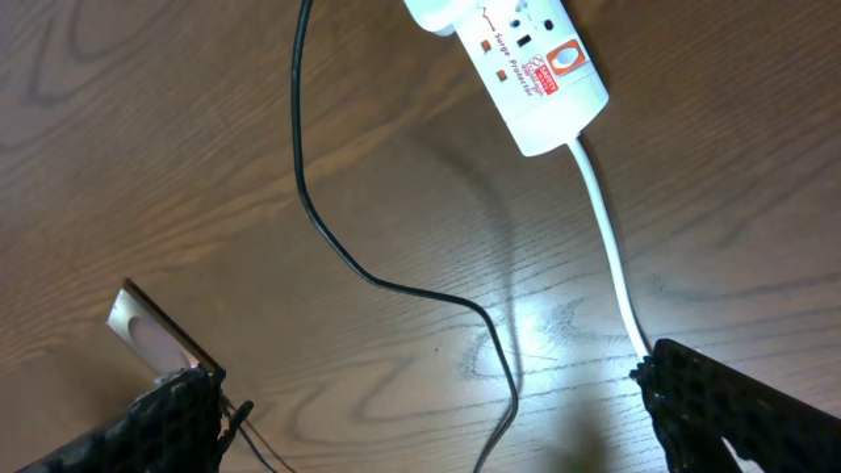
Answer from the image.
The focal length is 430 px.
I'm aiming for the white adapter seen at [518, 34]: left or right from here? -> Right.
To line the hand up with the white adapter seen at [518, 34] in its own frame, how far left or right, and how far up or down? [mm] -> 66 mm right; 75 mm up.
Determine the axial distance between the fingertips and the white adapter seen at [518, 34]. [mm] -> Roughly 238 mm.
